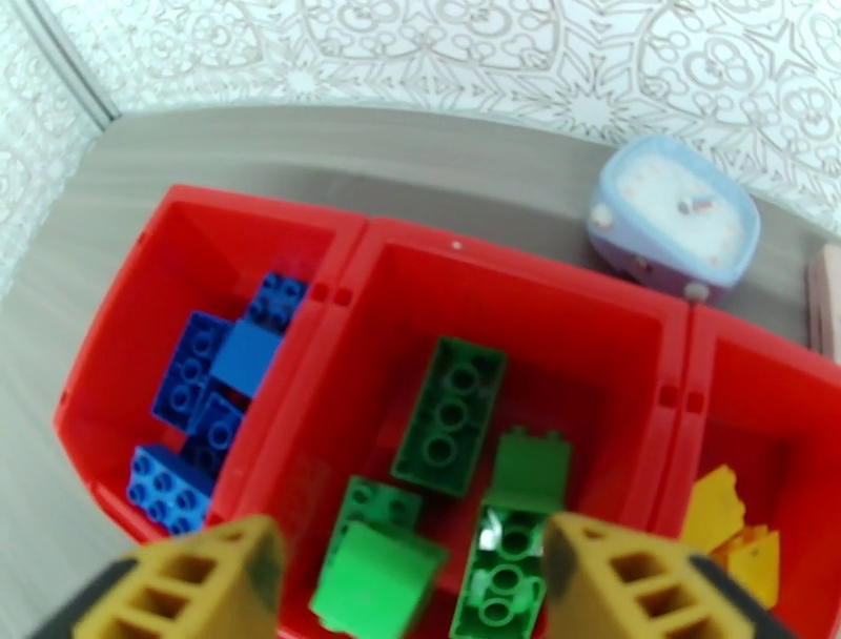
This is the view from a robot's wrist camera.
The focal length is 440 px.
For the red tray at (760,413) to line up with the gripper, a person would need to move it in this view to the left.
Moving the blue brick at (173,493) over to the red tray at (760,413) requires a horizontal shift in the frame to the right.
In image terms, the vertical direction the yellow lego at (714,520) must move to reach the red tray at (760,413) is up.
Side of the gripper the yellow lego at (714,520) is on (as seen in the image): right
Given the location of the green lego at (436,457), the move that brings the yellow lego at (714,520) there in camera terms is 4.5 inches to the left, 1.0 inches up and 1.7 inches forward.
